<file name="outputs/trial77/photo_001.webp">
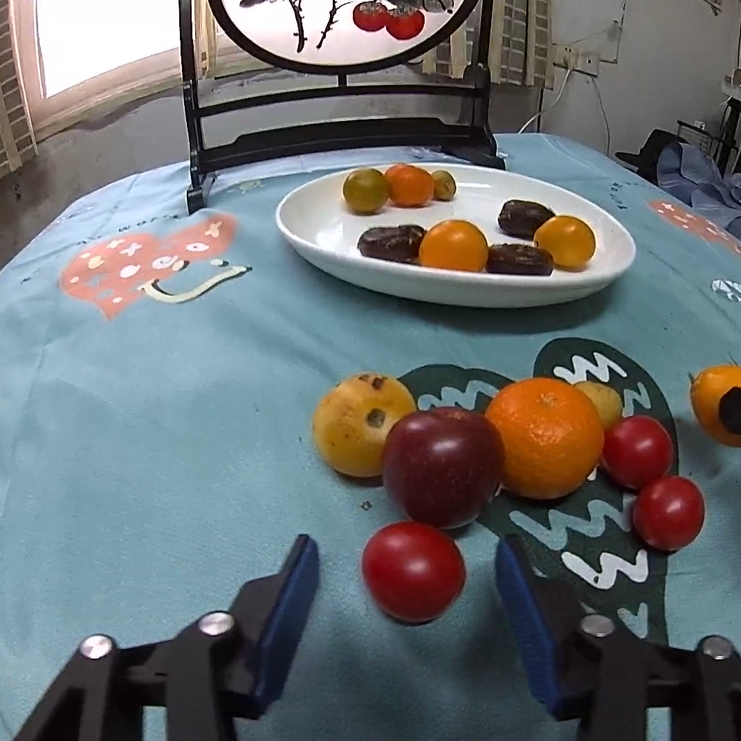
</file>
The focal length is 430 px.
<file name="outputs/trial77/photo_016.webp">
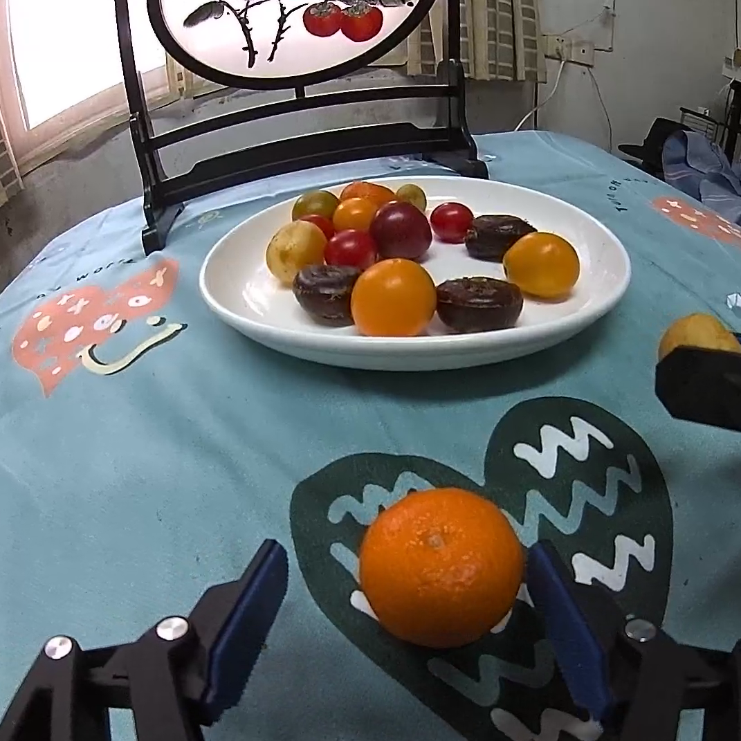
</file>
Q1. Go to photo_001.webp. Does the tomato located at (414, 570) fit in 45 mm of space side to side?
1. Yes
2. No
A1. 1

